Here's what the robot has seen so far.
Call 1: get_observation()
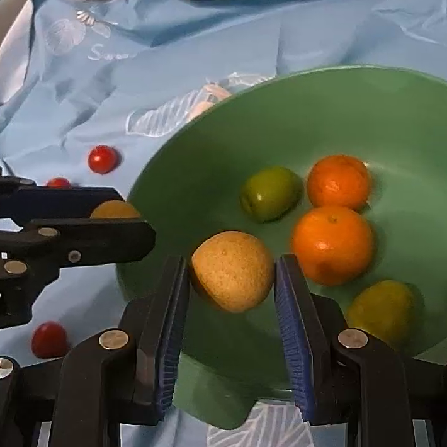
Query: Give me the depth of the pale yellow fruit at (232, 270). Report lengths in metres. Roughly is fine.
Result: 0.11 metres
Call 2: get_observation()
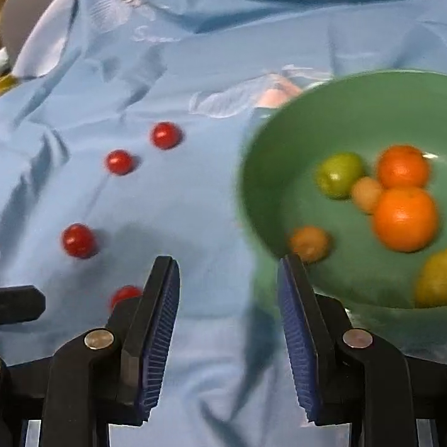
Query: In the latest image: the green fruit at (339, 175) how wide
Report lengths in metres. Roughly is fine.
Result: 0.03 metres
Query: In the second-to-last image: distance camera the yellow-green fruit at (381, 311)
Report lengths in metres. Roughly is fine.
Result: 0.16 metres
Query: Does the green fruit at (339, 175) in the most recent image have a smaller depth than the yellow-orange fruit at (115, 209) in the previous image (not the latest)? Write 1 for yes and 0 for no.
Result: 0
